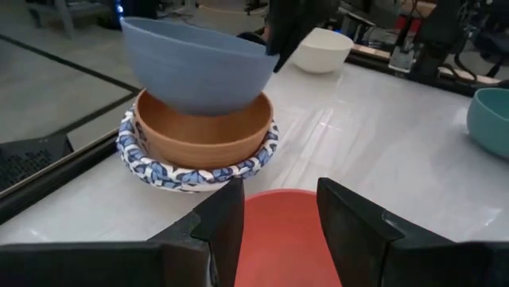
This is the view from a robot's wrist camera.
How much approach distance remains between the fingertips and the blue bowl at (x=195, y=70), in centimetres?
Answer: Projected onto the approach axis, the distance from the fingertips to the blue bowl at (x=195, y=70) comes to 12.4 centimetres.
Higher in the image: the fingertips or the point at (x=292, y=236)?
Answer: The fingertips are higher in the image.
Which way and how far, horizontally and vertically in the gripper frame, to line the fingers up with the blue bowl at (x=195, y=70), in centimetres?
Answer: To line the gripper up with the blue bowl at (x=195, y=70) in its own frame, it should move 6.2 centimetres left and 4.0 centimetres up.
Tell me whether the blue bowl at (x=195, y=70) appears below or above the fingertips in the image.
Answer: In the image, the blue bowl at (x=195, y=70) is above the fingertips.
